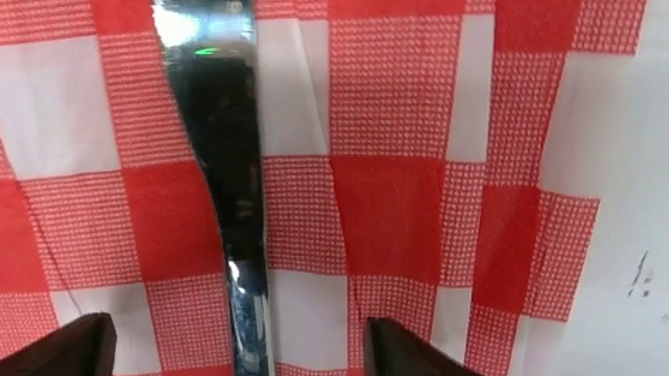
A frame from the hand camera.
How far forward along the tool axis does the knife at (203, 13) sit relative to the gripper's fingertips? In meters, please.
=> 0.037 meters
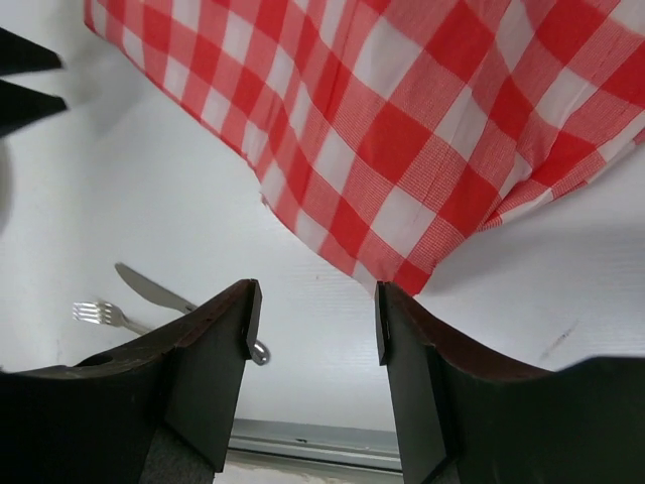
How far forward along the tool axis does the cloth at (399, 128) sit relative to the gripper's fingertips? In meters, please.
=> 0.102 meters
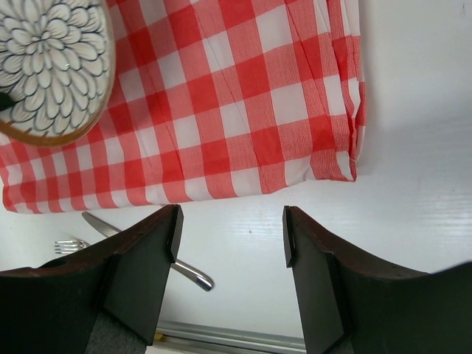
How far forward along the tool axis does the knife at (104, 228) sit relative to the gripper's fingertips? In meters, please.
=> 0.125 meters
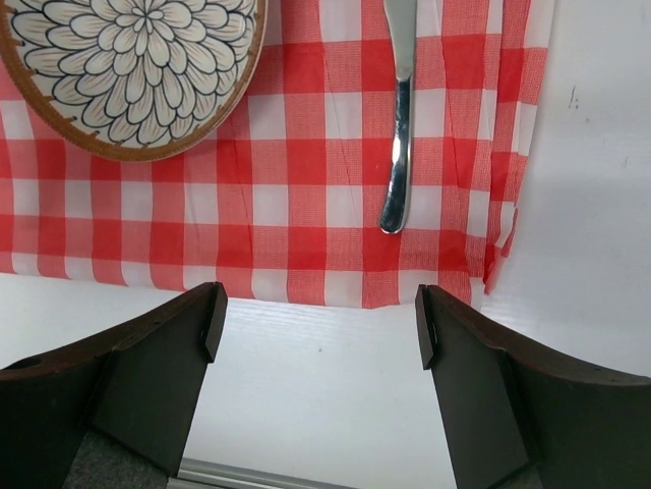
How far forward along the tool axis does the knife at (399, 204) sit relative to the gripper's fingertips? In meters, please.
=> 0.121 meters
